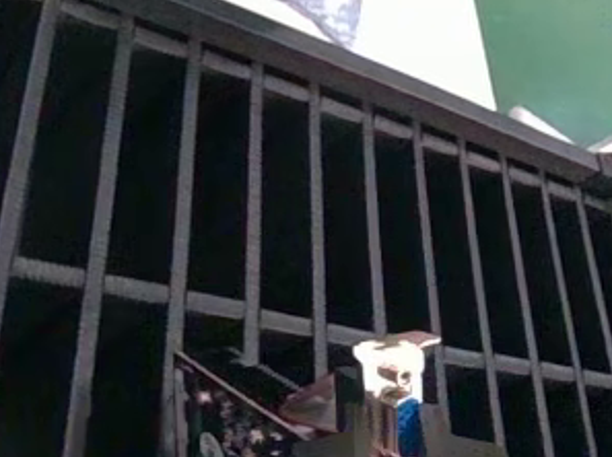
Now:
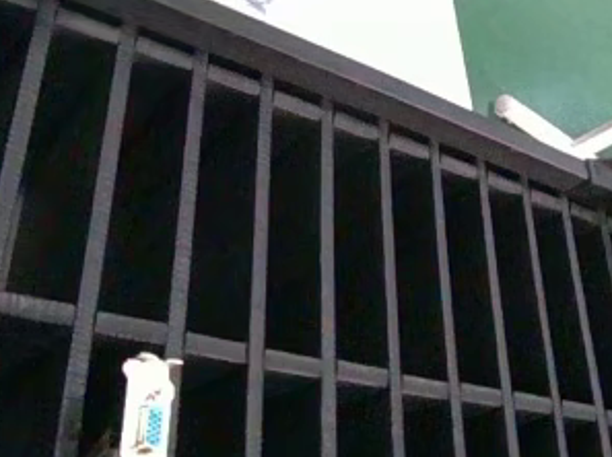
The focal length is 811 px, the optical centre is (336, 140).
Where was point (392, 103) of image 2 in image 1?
[426, 107]
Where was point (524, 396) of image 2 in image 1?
[549, 365]
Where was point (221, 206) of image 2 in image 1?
[283, 189]
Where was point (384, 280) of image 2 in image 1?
[425, 255]
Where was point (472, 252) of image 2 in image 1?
[500, 234]
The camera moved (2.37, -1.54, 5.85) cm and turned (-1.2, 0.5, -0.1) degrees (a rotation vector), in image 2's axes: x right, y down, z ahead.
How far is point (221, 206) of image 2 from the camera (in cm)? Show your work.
In image 1: (283, 189)
Lens distortion: small
With the camera's turn undone = (283, 189) rotated by (1.2, -0.5, 0.1) degrees = (276, 172)
Disparity in x = 276 − 221 = 55 px
Pixels from centre = 276 − 336 = -60 px
Depth = (focal length × move right − pixels from centre × move ahead) ÷ disparity = (811 × 2.37 − (-60) × 5.85) ÷ 55 = (1922.07 − (-351)) ÷ 55 = 2273.07 ÷ 55 = 41.3 cm
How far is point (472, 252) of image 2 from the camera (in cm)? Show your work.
In image 1: (500, 234)
Lens distortion: small
With the camera's turn undone = (500, 234) rotated by (1.2, -0.5, 0.1) degrees = (492, 217)
Disparity in y = 217 − 252 = -35 px
Pixels from centre = 217 − 140 = 77 px
Depth = (focal length × move down − pixels from centre × move ahead) ÷ disparity = (811 × (-1.54) − 77 × 5.85) ÷ (-35) = (-1248.94 − 450.45) ÷ (-35) = -1699.39 ÷ (-35) = 48.6 cm
